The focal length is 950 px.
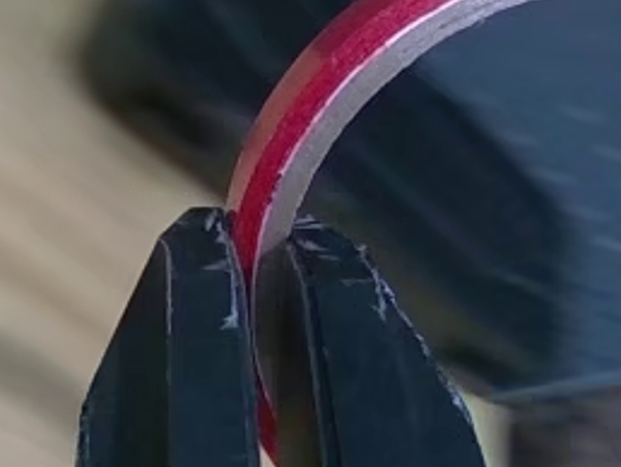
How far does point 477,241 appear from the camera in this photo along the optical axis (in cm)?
33.0

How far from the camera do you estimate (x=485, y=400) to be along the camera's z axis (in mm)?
358

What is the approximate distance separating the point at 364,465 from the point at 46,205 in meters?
0.160

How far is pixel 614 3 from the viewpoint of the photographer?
303 millimetres

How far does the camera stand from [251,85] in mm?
264

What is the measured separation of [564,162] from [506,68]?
0.052m

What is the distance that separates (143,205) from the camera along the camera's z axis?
25.2 centimetres

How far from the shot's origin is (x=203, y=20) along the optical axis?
0.848ft

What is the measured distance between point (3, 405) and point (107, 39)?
0.103 m

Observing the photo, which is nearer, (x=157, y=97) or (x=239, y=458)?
(x=239, y=458)

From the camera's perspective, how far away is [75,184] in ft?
0.776

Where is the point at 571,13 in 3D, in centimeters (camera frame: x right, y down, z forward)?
(8.0, -6.9, 30.9)

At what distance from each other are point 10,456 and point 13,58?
99 mm

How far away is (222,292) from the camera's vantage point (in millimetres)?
106

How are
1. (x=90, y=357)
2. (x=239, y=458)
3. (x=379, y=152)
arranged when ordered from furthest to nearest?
(x=379, y=152) → (x=90, y=357) → (x=239, y=458)

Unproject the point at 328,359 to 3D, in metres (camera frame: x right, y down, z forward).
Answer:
(0.002, 0.013, 0.098)

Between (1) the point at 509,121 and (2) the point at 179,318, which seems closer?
(2) the point at 179,318
